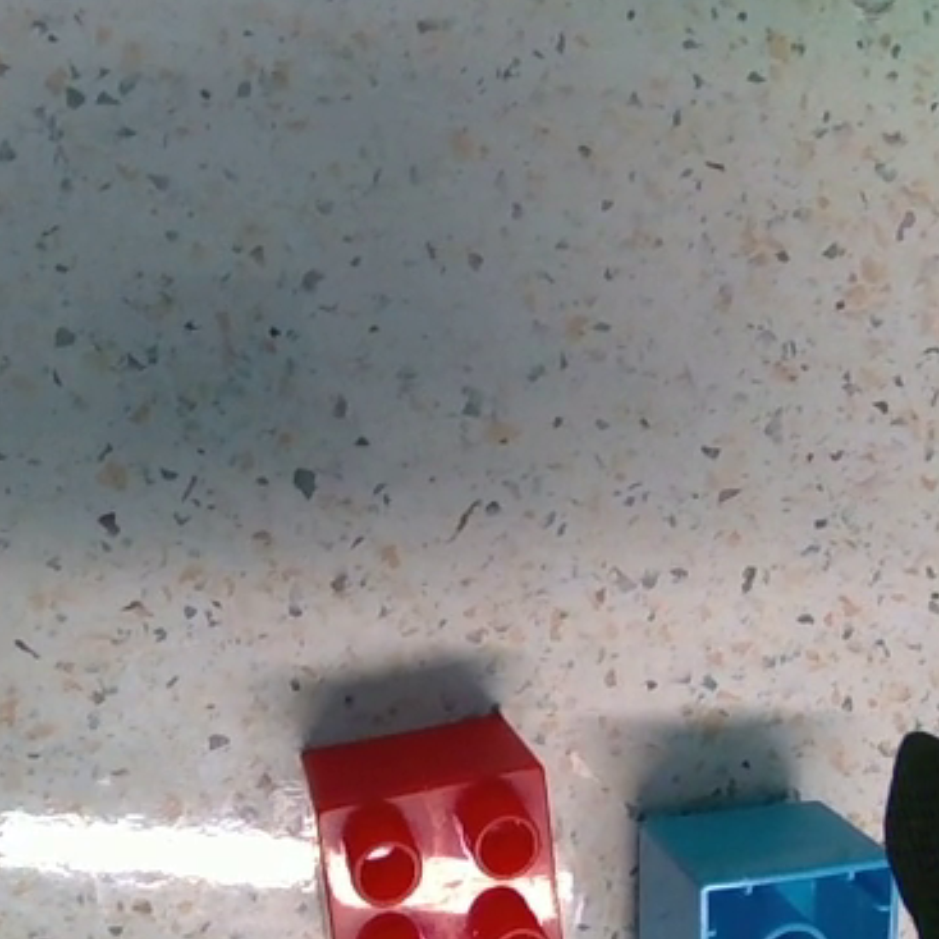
**Which way should the wrist camera pan, right or left, to bring the blue lego at (768, 901) to the middle of the image? Format: JSON**
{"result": "right"}

**If the arm adds an item to the right end of the row formed by the red lego at (433, 817) and the blue lego at (768, 901), which one does it go next to, the red lego at (433, 817) or the blue lego at (768, 901)? Format: JSON**
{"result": "the blue lego"}

